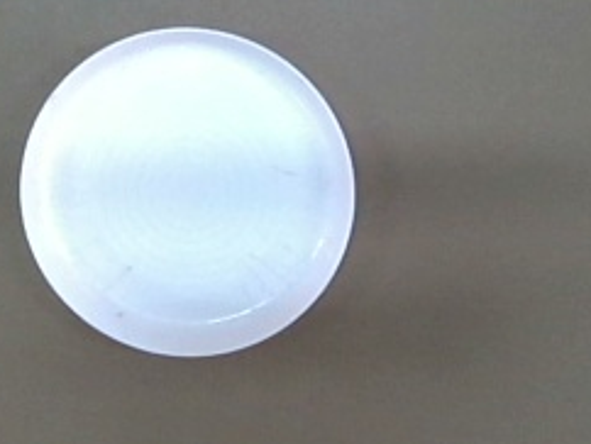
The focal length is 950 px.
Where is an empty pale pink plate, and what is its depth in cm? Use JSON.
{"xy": [184, 189], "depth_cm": 53.1}
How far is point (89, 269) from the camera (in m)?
0.538
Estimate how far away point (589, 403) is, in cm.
55.6
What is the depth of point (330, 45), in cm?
51.9
